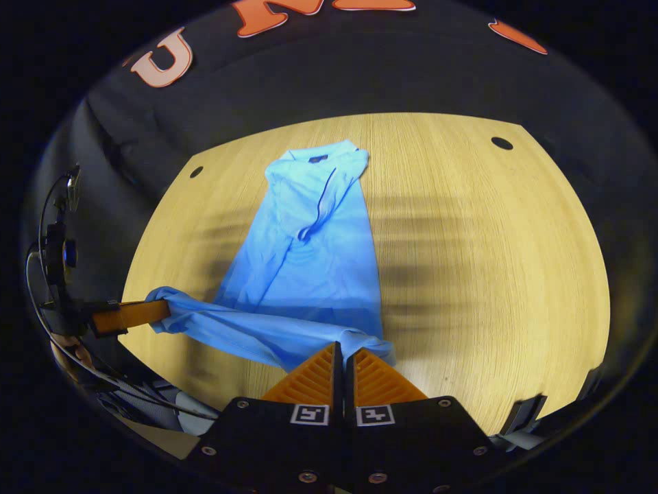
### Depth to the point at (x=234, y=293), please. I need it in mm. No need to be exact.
281 millimetres or so.

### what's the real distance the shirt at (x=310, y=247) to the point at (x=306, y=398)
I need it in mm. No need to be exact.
Roughly 236 millimetres in a straight line.

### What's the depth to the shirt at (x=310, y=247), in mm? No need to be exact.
Estimated at 299 millimetres.

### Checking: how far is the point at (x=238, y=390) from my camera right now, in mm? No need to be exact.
The camera is 214 millimetres from the point at (x=238, y=390).

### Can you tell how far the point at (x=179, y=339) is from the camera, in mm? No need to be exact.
That's 280 millimetres.

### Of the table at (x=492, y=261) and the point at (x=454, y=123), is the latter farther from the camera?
Yes.

